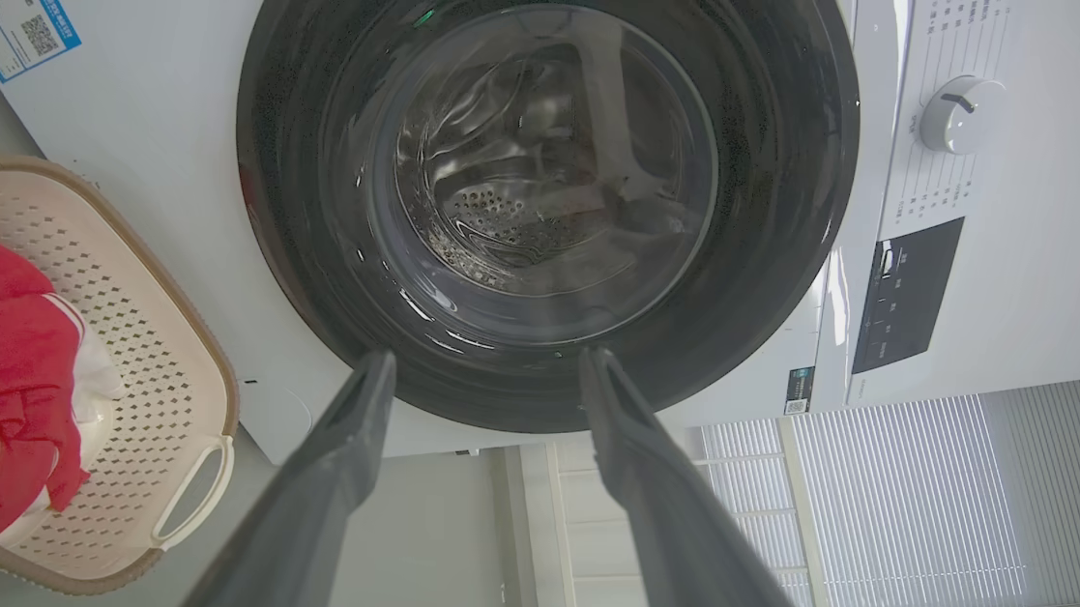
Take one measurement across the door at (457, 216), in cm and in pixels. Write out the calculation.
Real span ≈ 49.1 cm
Edge pixels: (249, 216), (842, 216)
Apparent span = 842 - 249 = 593 px
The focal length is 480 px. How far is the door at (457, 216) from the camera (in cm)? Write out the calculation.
Depth = focal length · real span / apparent span = 480 · 49.1 / 593 = 39.7 cm
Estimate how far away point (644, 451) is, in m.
0.073
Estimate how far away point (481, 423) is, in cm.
52.8
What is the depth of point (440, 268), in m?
0.501
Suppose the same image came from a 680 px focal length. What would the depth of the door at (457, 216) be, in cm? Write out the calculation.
Depth = focal length · real span / apparent span = 680 · 49.1 / 593 = 56.3 cm
